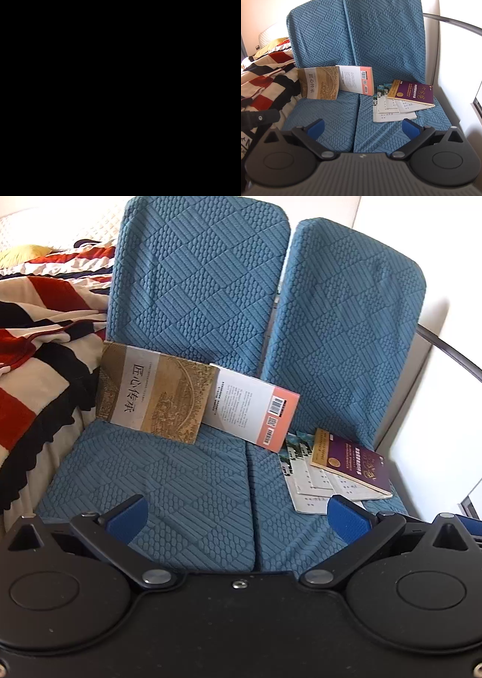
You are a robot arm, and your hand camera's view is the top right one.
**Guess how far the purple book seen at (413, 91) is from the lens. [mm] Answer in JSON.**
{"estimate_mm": 556}

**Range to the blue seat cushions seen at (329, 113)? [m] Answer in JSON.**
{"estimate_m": 0.560}

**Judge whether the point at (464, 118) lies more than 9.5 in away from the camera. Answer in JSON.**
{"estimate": true}

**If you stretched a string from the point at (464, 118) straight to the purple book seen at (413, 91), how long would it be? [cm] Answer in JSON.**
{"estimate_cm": 28.4}

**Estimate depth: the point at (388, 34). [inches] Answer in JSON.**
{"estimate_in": 18.2}

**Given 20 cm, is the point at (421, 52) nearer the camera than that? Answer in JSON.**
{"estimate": false}

